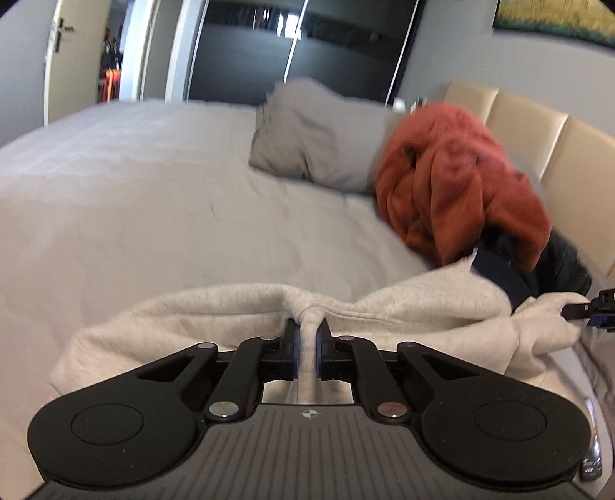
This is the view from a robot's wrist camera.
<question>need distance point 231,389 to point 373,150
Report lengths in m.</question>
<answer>Approximately 0.661 m</answer>
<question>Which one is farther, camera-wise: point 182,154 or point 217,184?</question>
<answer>Point 182,154</answer>
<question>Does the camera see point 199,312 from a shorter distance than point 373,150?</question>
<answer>Yes</answer>
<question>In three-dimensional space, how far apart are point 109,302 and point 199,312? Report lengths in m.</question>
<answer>Approximately 0.140 m</answer>
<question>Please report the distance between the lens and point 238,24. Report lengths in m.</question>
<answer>Approximately 1.691 m</answer>
